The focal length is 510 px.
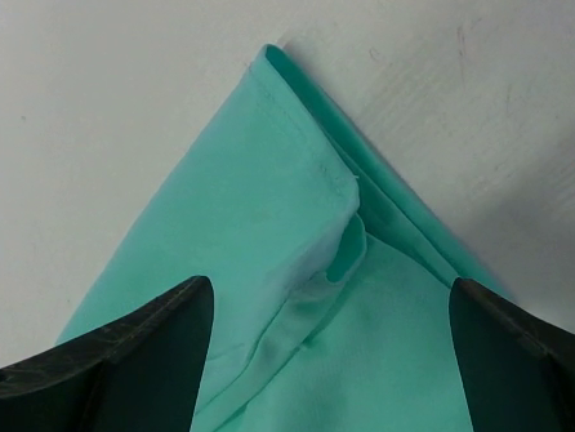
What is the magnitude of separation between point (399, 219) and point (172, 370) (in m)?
0.106

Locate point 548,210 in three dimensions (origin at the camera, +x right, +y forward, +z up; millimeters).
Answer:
(86, 160, 2)

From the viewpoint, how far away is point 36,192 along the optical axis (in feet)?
1.155

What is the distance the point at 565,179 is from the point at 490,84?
0.135ft

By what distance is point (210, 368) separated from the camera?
0.242m

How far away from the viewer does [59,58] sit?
1.076ft

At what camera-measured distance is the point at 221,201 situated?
24.5cm

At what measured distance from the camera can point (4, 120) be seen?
0.374m

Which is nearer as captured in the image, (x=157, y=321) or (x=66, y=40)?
(x=157, y=321)

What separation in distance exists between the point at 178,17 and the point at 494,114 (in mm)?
169

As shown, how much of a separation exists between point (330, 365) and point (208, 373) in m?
0.064

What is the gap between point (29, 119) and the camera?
0.354m

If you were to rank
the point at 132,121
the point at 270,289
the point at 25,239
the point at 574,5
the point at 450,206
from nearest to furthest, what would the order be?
the point at 574,5 → the point at 450,206 → the point at 270,289 → the point at 132,121 → the point at 25,239

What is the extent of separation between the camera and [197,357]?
0.447ft

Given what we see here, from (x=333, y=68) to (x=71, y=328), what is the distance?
237mm

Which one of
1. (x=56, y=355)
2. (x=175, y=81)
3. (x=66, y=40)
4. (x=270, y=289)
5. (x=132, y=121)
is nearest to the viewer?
(x=56, y=355)

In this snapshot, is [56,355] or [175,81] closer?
[56,355]

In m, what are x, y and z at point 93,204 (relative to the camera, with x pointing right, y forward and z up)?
(-0.115, 0.313, 0.007)

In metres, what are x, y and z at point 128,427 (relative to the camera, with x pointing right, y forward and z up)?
(-0.028, 0.093, -0.038)

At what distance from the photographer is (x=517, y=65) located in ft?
0.536

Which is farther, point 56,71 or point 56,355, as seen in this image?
point 56,71

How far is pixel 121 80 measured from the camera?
29.1 cm
